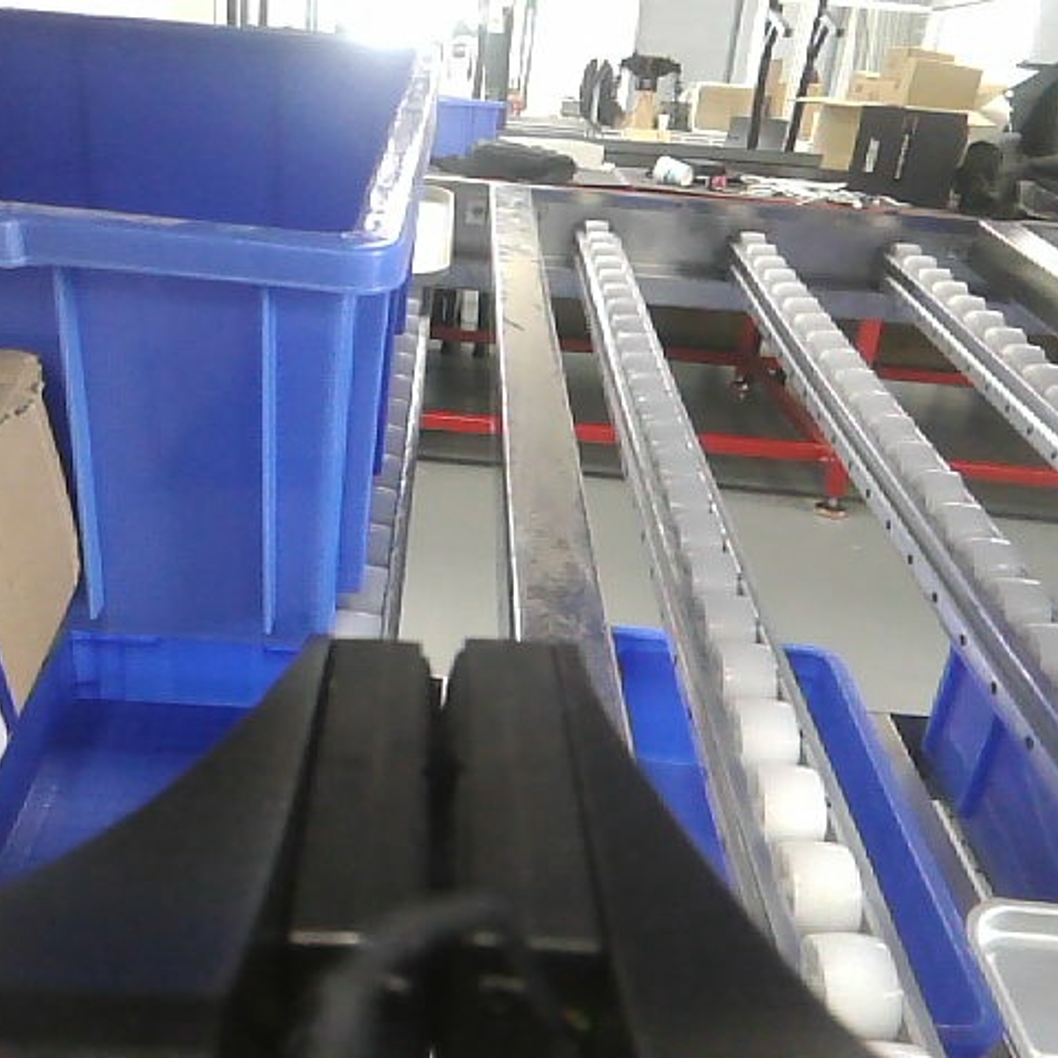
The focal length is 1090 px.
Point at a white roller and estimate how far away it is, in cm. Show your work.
Position in the image: (818, 871)
Endpoints: (784, 888), (861, 884)
Apparent size = √((861 − 784)² + (888 − 884)²) = 77 px
True size ≈ 2.5 cm
Distance from the camera = focal length × true size / apparent size = 1090 × 2.5 / 77 = 35.4 cm
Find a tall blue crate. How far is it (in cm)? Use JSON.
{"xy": [214, 287], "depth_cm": 33.7}
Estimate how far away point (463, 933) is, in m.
0.08
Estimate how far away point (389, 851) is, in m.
0.08
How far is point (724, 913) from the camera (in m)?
0.07
